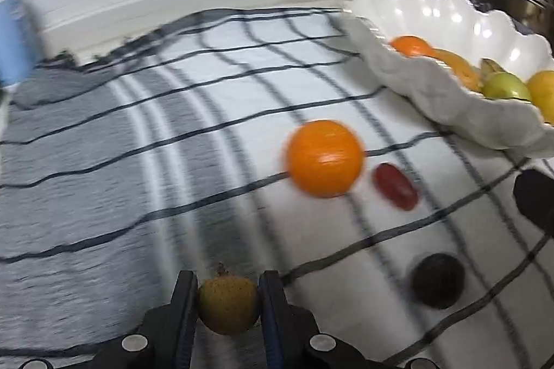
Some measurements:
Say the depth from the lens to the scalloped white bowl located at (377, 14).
29.8 cm.
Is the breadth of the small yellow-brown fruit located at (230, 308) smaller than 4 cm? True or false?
True.
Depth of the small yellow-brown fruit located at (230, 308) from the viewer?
10.6 cm.
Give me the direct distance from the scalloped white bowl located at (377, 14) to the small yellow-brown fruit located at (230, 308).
34.2 cm.
